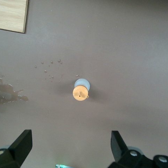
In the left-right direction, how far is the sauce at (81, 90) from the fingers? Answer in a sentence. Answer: Lining my fingers up with the sauce at (81, 90) takes a sideways move of 1.2 cm to the right.
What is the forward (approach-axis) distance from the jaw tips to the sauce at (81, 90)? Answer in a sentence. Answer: Along the gripper's pointing direction, the sauce at (81, 90) lies ahead of the fingertips by 29.7 cm.
